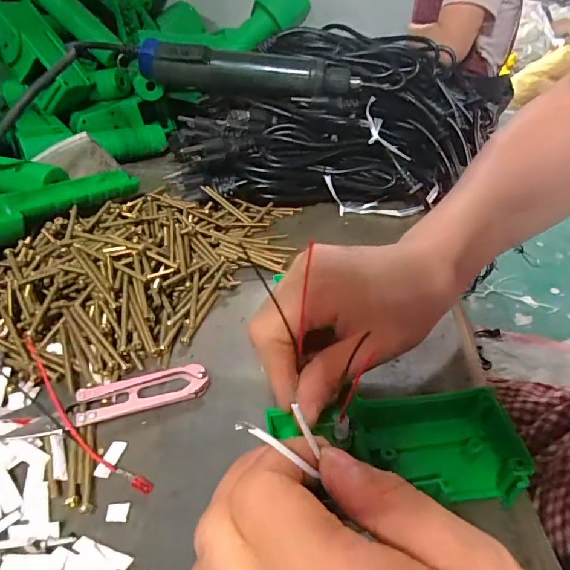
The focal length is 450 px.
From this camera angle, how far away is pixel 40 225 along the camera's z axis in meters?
0.347

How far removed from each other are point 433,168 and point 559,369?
1039 millimetres

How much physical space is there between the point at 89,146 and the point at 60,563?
0.358m

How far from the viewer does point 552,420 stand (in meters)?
0.374

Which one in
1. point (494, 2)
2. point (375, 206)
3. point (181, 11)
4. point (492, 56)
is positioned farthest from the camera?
point (492, 56)

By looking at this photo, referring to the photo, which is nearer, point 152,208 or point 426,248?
point 426,248

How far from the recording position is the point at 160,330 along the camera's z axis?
30.2 centimetres

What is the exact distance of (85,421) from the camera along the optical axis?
0.794ft

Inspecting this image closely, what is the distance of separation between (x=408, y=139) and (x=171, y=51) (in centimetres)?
26.9

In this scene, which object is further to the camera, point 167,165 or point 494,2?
point 494,2

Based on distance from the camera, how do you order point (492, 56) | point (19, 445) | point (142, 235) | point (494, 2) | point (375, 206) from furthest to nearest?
point (492, 56) > point (494, 2) > point (375, 206) > point (142, 235) > point (19, 445)

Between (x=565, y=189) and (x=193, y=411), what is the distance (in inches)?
10.42

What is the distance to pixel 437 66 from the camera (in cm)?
48.8

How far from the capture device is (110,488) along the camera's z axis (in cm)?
22.2

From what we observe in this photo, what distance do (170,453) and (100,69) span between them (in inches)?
19.30

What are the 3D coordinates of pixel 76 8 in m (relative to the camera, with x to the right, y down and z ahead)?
(-0.239, -0.318, 0.513)

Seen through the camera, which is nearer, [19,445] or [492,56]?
[19,445]

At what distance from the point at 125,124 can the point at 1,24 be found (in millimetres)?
148

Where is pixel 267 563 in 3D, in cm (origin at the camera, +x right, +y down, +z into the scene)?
(-0.4, 7.3, 12.4)

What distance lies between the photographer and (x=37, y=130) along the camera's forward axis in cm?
47.1

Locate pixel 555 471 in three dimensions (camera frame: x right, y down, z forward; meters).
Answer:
(0.188, 0.128, 0.315)

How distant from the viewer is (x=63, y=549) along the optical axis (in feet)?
0.647

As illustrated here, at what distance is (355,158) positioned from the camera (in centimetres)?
45.9
